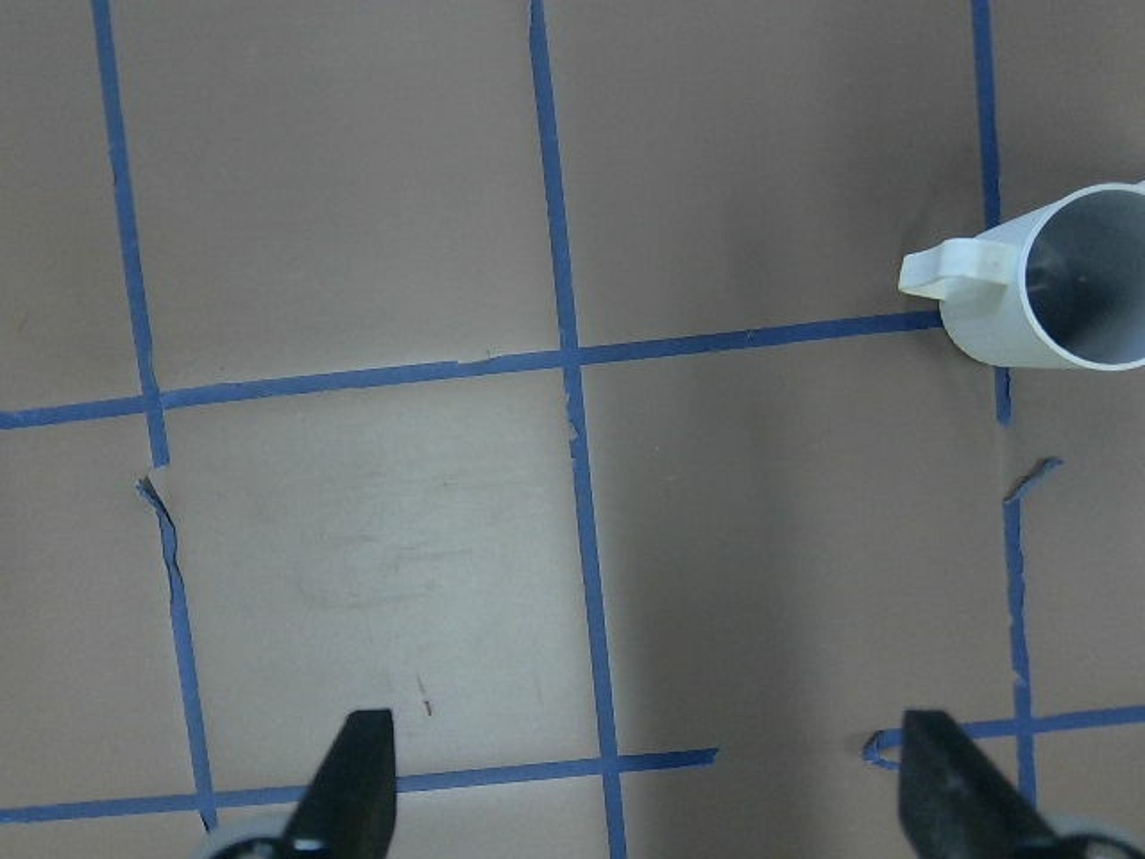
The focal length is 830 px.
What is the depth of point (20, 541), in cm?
48.2
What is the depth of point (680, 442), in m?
0.470
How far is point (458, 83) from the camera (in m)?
0.456
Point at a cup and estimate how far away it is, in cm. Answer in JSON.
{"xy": [1043, 290], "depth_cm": 45.8}
